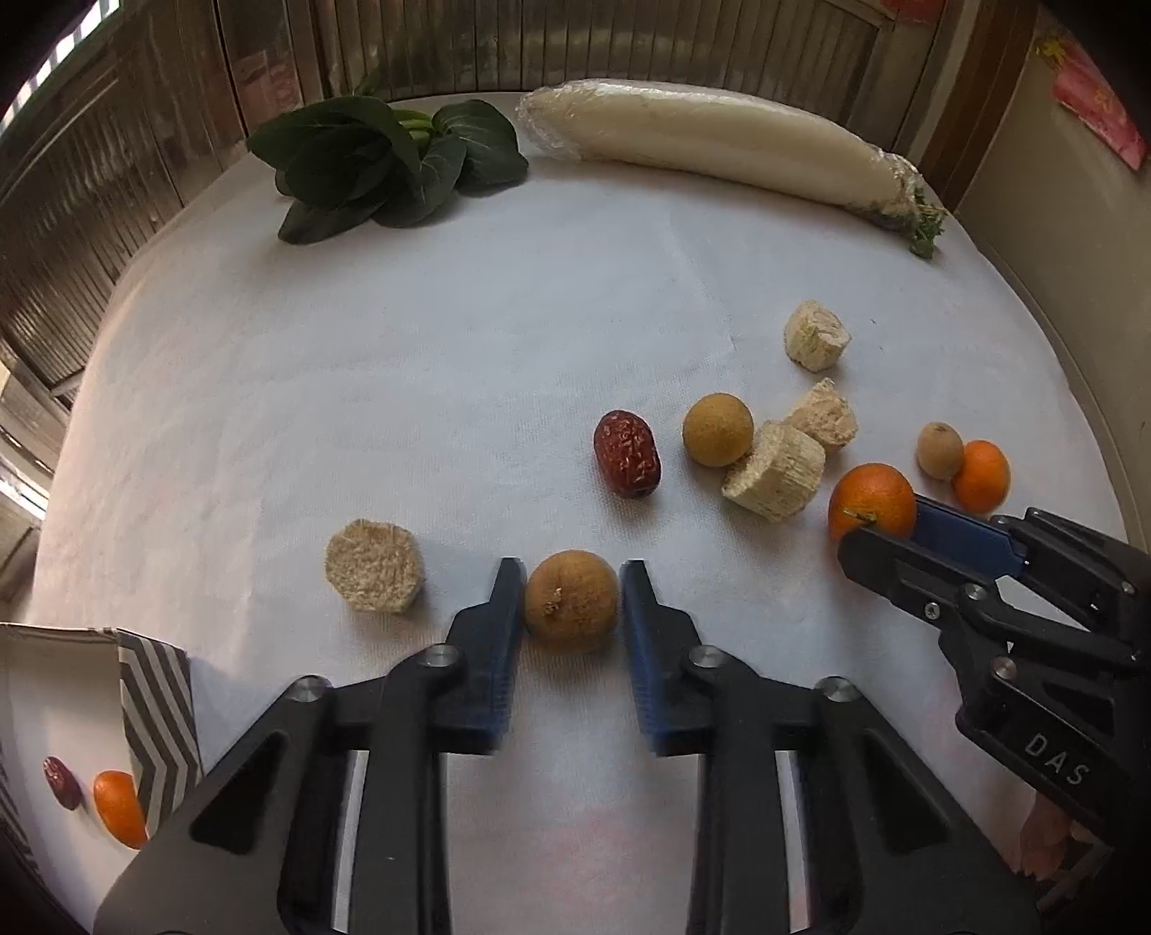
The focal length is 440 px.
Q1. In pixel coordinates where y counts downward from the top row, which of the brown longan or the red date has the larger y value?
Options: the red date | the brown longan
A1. the brown longan

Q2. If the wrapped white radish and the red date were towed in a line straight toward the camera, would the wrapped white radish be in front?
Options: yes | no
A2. no

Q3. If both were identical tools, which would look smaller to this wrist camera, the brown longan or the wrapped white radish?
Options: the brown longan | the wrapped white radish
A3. the wrapped white radish

